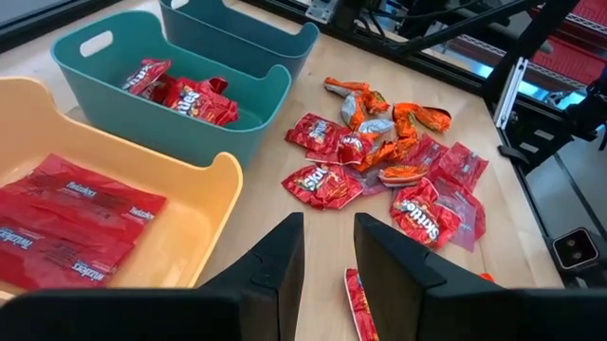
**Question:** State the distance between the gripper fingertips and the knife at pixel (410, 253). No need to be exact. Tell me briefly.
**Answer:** There isn't a knife in this view.

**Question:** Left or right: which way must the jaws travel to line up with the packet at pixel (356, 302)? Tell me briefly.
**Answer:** Should be right.

